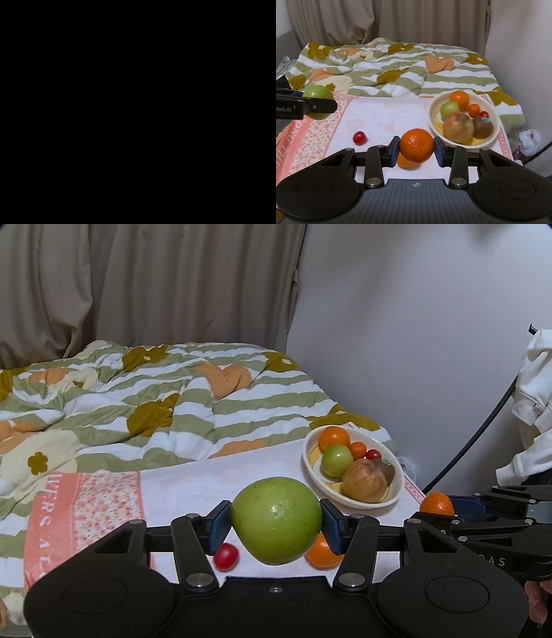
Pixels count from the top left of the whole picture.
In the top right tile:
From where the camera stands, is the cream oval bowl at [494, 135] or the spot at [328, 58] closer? The nearer one is the cream oval bowl at [494, 135].
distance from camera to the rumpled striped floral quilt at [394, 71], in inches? It's roughly 35.3 in from the lens.
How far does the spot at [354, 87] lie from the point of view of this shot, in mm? Roughly 789 mm from the viewpoint.
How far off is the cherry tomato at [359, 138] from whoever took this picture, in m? Around 0.330 m.
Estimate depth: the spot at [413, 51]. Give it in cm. Around 110.9 cm.
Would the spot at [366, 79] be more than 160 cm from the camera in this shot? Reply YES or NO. NO
